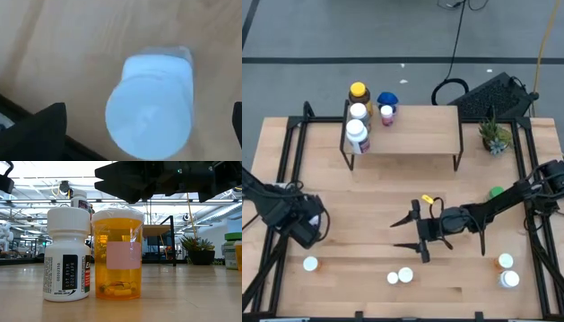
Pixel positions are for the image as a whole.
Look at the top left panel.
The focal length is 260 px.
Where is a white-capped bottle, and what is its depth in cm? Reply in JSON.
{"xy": [151, 109], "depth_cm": 11.0}
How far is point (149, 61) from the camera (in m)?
0.125
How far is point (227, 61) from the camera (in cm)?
17.5
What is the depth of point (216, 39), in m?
0.174
